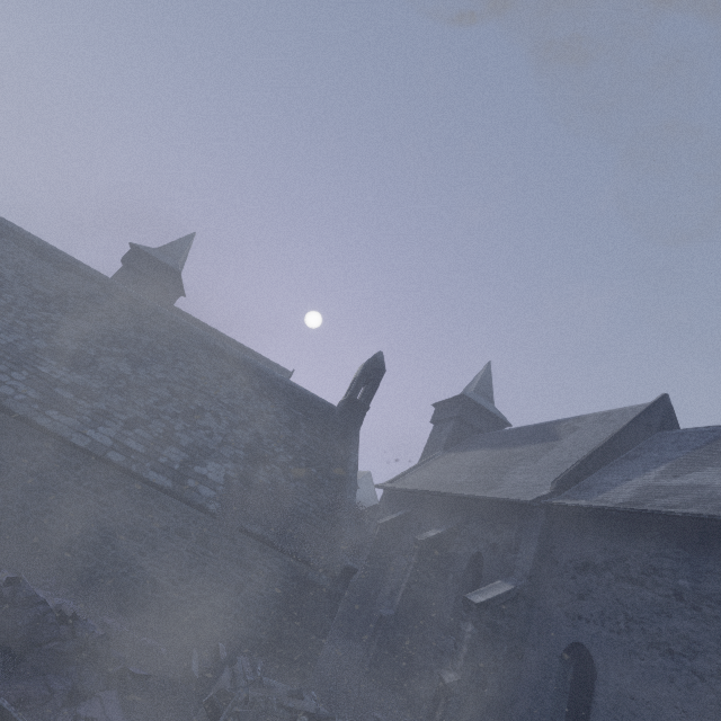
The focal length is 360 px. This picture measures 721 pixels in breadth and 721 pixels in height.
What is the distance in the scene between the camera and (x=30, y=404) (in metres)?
9.91

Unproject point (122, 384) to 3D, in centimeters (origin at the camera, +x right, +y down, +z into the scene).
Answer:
(-812, 83, 1229)

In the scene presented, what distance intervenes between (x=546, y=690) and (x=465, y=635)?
6.43ft

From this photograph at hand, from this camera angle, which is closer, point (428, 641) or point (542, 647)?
point (542, 647)

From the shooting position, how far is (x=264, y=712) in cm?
734

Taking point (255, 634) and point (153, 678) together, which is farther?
point (255, 634)

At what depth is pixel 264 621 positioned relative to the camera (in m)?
9.99

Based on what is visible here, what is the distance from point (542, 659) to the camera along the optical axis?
892cm

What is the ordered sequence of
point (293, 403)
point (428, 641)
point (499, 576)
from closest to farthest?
point (499, 576)
point (428, 641)
point (293, 403)

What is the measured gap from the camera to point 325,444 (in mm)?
15734

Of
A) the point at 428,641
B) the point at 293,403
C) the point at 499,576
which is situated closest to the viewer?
the point at 499,576

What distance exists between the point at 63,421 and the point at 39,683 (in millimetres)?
6814

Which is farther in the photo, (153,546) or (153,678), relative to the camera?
(153,546)

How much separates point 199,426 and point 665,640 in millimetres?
13238

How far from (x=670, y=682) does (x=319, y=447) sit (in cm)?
1166

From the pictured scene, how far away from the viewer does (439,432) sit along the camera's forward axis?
2648 centimetres

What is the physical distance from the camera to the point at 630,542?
8547 mm

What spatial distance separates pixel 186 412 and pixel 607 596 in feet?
43.4

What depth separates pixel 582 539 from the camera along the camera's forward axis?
9656mm

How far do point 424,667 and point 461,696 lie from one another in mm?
3571

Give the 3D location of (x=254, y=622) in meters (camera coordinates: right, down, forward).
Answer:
(-2.93, 7.20, 9.91)

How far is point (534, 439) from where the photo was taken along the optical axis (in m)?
17.3

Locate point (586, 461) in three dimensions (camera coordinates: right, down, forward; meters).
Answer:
(7.46, 3.33, 11.91)
